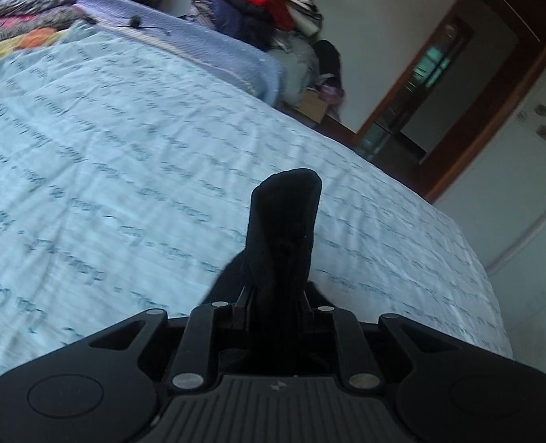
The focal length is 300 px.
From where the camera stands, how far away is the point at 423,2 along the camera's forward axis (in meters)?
1.786

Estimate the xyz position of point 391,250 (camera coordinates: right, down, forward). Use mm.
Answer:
(226, 56, 545)

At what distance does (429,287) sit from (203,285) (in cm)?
44.5

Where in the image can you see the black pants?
(285, 227)

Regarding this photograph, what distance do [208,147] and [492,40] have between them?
384.2cm

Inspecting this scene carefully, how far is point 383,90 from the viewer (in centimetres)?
236.2

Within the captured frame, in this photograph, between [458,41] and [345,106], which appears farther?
[458,41]

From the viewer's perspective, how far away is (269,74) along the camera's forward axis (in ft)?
3.480

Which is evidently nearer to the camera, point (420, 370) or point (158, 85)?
point (420, 370)

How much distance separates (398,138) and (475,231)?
3.003 meters

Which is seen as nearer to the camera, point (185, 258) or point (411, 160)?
point (185, 258)

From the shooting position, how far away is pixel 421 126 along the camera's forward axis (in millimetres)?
3651

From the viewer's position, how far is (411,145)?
381.7 cm

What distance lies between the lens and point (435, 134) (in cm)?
362.6

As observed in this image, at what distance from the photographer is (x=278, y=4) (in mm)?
1571

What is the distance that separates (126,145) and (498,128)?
182.3cm

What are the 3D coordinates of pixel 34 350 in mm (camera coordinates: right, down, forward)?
(-200, 107, 173)

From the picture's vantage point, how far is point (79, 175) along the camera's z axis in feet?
1.033
